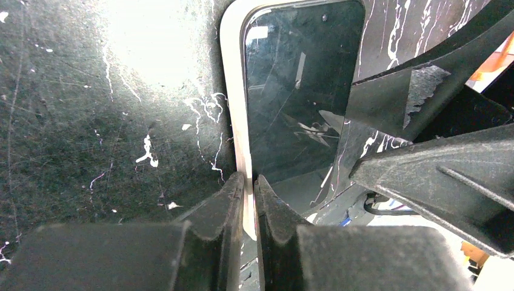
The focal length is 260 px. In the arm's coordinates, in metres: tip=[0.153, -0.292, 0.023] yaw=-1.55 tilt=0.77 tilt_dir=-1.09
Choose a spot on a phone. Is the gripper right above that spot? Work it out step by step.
Phone: pixel (290, 40)
Spot straight below the gripper: (238, 172)
Error right in the picture: about 0.017 m
Error up in the picture: about 0.074 m
Picture right, in the arm's axes = (cos(yaw), sin(yaw)) = (cos(-1.55), sin(-1.55)) = (0.021, -1.000)
Picture up, in the arm's axes = (-sin(yaw), cos(yaw)) = (1.000, 0.021)
Move = error right * picture right + error up * picture up = 0.017 * (0.021, -1.000) + 0.074 * (1.000, 0.021) = (0.074, -0.015) m
New position = tip + move = (0.153, -0.292) + (0.074, -0.015) = (0.227, -0.307) m
Length of the move = sqrt(0.074^2 + (-0.015)^2) = 0.076 m
Lined up (within 0.02 m)? 0.076 >= 0.02, so no
